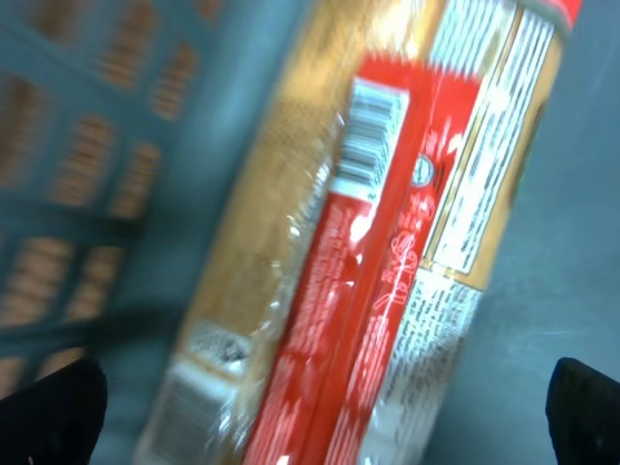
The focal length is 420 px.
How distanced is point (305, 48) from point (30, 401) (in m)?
0.12

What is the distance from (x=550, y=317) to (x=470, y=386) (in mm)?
37

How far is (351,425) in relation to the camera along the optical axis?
0.11m

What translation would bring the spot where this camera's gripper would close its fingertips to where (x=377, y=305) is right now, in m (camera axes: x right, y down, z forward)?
(0.017, -0.014, 0.017)

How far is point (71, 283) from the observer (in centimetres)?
13.0

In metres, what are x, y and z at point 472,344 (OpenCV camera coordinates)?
(0.056, 0.039, 0.144)

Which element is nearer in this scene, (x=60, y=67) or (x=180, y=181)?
(x=60, y=67)

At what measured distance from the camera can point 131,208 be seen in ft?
0.47

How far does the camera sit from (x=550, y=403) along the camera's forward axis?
0.08m

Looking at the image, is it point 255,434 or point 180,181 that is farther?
point 180,181

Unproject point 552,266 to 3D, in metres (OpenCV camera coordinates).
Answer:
(0.084, 0.012, 0.143)

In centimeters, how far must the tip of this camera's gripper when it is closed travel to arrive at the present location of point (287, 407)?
2.2

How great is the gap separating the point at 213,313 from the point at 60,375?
0.05m

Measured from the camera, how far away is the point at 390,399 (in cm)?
11.2

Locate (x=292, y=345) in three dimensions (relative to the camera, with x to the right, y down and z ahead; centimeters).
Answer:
(-0.5, 3.1, 11.5)

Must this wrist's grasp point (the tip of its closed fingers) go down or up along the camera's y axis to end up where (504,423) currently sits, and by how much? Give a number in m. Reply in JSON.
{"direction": "down", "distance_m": 0.031}

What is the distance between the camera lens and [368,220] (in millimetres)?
115

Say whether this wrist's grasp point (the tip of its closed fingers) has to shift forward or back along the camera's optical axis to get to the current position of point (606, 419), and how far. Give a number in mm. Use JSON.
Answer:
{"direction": "back", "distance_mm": 27}

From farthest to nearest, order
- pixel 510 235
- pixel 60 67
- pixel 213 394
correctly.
1. pixel 510 235
2. pixel 213 394
3. pixel 60 67

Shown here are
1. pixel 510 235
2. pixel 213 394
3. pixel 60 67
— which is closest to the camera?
pixel 60 67

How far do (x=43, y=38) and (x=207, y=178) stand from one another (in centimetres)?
7.0

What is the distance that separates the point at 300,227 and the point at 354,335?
1.31 inches

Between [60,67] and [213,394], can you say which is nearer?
[60,67]

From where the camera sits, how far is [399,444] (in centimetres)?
11.3

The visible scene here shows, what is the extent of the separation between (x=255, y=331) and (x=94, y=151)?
6.8 centimetres

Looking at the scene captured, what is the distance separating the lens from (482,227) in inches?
4.70

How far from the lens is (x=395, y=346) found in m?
0.11
